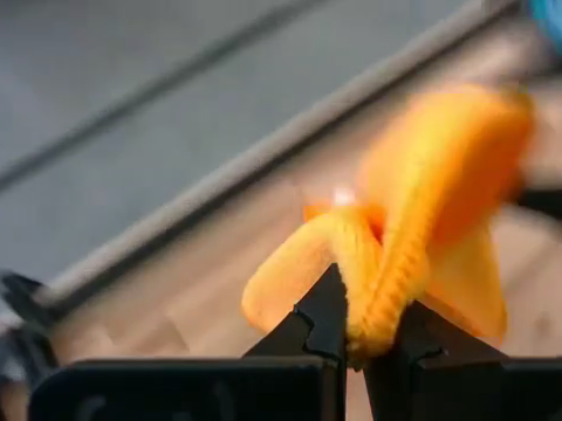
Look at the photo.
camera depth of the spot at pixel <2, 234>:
4.8 ft
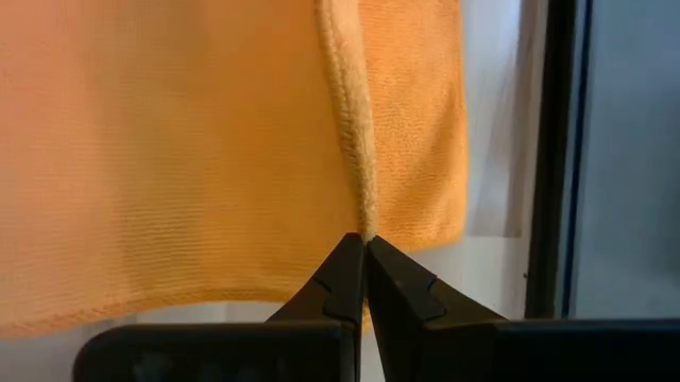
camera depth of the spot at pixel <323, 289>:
0.2 ft
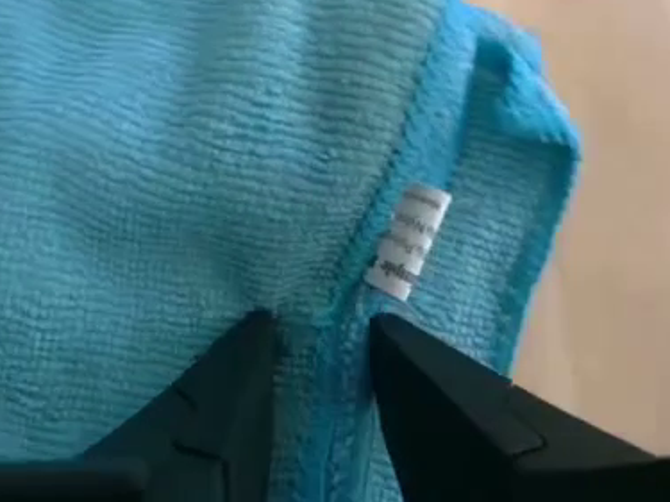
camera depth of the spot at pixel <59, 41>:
0.4 ft
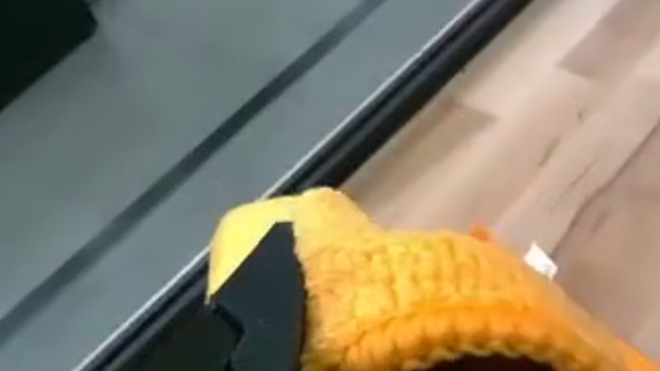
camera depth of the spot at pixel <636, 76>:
1.4 ft
